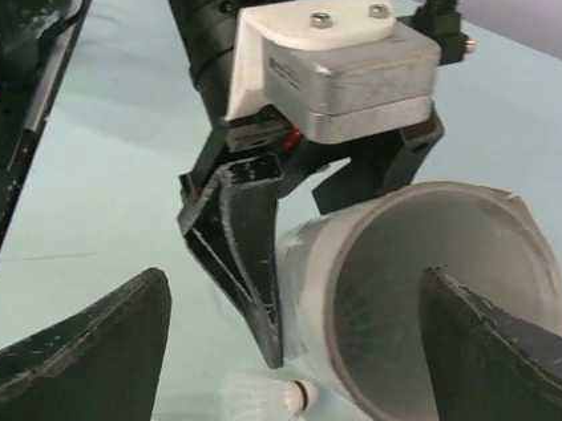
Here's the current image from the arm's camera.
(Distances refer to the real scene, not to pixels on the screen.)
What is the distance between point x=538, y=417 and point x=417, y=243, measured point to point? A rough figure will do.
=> 10 centimetres
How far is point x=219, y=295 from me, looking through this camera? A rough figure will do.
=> 52 centimetres
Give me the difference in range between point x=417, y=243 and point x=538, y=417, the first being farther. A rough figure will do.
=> 10 centimetres
